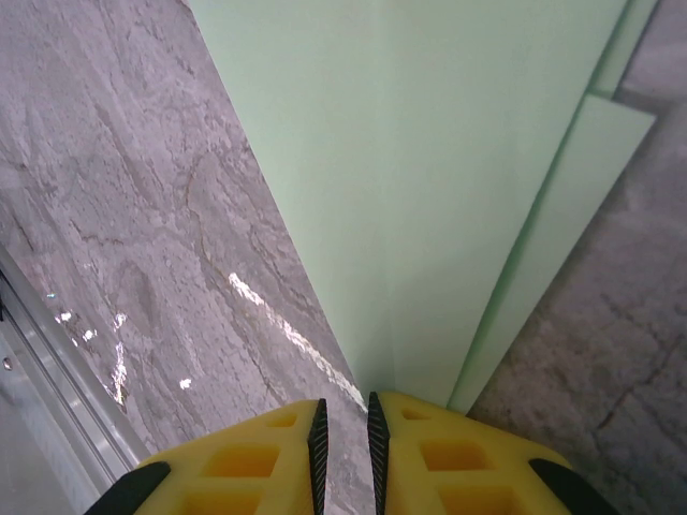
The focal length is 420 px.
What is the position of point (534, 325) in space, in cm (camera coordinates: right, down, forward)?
(3.2, 1.1, 7.0)

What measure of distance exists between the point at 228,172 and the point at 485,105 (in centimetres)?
6.9

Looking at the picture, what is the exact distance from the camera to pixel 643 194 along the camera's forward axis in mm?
57

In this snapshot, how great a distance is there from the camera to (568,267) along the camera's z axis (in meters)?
0.07

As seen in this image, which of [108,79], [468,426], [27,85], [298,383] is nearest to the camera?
[468,426]

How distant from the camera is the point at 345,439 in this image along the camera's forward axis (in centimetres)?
10.4

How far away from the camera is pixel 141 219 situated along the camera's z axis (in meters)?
0.14

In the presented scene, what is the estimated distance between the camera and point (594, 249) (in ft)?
0.20

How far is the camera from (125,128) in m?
0.14

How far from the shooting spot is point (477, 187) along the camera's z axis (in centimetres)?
7.0

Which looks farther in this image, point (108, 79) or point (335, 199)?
point (108, 79)

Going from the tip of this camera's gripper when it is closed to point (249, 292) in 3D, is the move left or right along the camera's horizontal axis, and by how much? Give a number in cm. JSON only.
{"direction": "left", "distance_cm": 2.7}

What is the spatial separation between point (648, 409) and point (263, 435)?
61 millimetres

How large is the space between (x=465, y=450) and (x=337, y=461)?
0.05 metres

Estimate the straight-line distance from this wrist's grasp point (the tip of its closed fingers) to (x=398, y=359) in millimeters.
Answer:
18

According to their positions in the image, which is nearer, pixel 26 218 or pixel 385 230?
pixel 385 230

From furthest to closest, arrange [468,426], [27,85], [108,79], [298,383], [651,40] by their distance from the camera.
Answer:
[27,85], [108,79], [298,383], [468,426], [651,40]

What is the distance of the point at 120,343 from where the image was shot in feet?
0.58

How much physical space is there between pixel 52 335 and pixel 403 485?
0.25 m

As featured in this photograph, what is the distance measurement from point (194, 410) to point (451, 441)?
0.11 m

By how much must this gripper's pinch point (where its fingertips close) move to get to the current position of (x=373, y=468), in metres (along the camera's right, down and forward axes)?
(0.005, 0.012, 0.000)

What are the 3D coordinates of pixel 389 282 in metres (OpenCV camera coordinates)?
(0.009, 0.005, 0.085)

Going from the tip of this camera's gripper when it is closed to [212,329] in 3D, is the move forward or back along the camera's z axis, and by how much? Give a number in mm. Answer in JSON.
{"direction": "forward", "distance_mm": 38}

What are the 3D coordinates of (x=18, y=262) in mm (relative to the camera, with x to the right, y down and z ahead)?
(-194, 3, 246)

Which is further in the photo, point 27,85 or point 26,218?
point 26,218

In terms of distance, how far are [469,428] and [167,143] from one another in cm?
11.0

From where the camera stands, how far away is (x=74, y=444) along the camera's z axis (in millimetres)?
255
